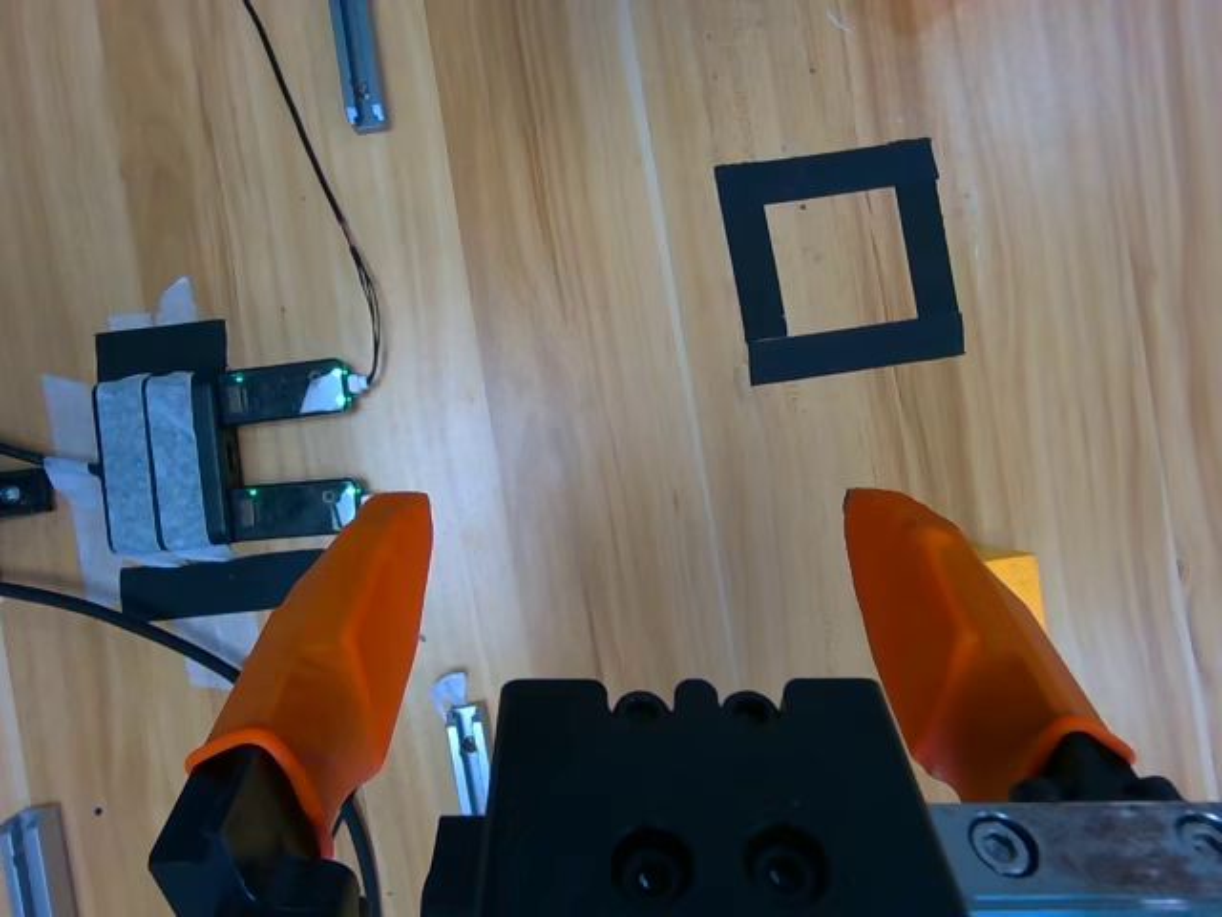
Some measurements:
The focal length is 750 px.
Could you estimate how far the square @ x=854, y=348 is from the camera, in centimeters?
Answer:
34.4 centimeters or so.
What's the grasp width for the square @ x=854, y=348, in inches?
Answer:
About 4.1 inches.
